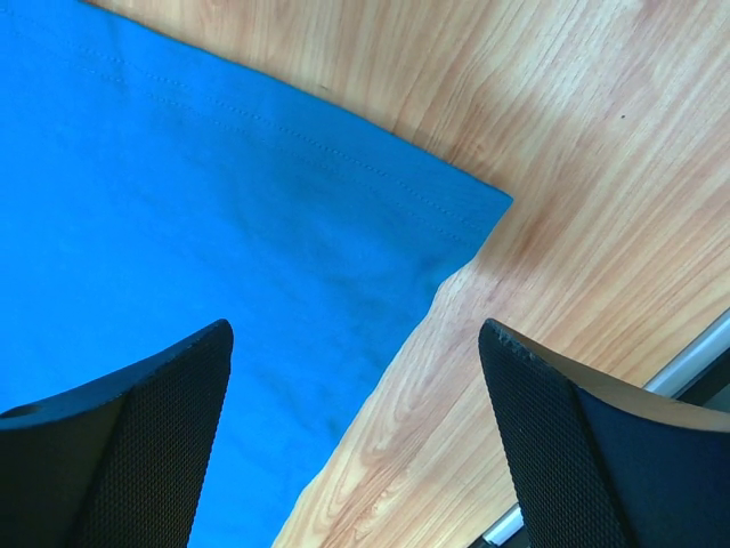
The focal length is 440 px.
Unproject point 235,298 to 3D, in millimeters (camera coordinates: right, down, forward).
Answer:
(-54, 12, 193)

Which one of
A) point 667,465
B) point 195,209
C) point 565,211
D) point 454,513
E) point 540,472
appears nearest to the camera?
point 667,465

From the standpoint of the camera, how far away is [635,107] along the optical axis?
13.1cm

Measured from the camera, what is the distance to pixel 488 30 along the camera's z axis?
129 millimetres

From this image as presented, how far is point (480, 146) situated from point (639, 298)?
8.1 centimetres

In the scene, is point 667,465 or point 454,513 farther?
point 454,513

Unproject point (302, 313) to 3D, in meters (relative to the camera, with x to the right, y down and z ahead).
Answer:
(-0.024, 0.018, 0.189)

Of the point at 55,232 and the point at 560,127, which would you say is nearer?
the point at 560,127

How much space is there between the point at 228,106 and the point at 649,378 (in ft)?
0.62

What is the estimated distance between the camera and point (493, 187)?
14.9 cm

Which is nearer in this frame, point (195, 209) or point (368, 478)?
point (195, 209)

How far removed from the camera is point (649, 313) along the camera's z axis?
0.526 feet

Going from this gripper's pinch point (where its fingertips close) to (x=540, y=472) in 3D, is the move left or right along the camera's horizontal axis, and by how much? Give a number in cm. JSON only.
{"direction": "right", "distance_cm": 4.3}

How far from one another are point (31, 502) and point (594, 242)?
16.2 cm

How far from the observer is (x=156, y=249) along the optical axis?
189 mm

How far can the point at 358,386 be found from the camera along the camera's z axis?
0.20 meters

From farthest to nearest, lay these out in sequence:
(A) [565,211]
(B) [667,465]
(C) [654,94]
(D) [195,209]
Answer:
(D) [195,209] > (A) [565,211] > (C) [654,94] > (B) [667,465]

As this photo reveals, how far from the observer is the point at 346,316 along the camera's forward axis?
185 millimetres

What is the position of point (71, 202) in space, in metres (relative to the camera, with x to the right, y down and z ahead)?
(-0.123, -0.030, 0.186)

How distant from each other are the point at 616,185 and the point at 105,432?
0.15 m

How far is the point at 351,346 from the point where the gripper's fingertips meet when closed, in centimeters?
4.4

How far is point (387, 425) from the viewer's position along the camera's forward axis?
0.696ft

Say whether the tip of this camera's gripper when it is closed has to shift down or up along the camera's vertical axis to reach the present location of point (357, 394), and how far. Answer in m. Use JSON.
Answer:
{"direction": "down", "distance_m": 0.036}

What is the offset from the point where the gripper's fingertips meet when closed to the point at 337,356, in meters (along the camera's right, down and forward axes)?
(-0.009, 0.017, 0.047)

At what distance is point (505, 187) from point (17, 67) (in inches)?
7.22

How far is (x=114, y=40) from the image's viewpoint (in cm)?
15.0

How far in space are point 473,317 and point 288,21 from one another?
12.5 cm
